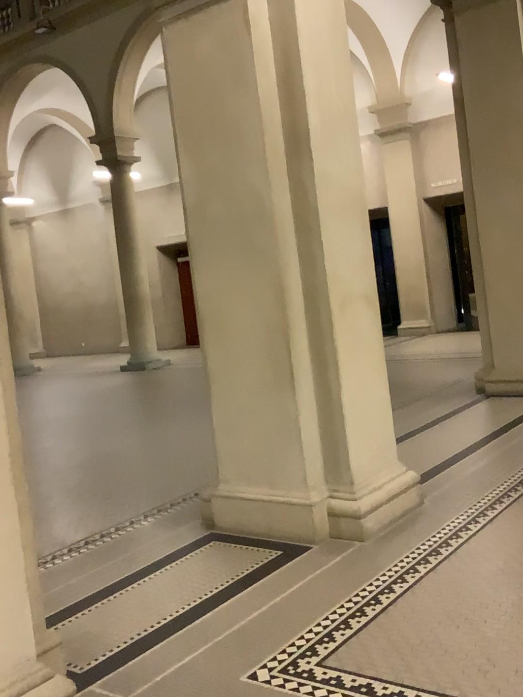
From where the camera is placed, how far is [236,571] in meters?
4.02

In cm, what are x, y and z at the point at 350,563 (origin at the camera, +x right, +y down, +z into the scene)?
(44, 105, 394)

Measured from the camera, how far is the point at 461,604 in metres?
3.33

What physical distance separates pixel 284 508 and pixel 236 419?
22.3 inches

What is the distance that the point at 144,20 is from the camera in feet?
15.2

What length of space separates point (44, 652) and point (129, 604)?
649mm

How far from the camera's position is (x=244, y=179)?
4340mm

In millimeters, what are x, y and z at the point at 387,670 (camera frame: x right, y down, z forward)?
(446, 1136, 2870)

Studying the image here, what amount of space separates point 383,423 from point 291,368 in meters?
0.71

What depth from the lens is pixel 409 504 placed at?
4.67 metres

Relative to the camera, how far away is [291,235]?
4.32 meters

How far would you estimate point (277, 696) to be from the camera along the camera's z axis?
279 centimetres

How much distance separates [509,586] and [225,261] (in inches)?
87.8

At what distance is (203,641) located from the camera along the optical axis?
3.27 m

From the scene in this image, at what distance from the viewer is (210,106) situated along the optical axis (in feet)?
14.4

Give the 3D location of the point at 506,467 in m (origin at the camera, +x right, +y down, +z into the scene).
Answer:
(1.55, 0.75, 5.07)

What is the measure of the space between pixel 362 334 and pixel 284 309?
0.55 metres
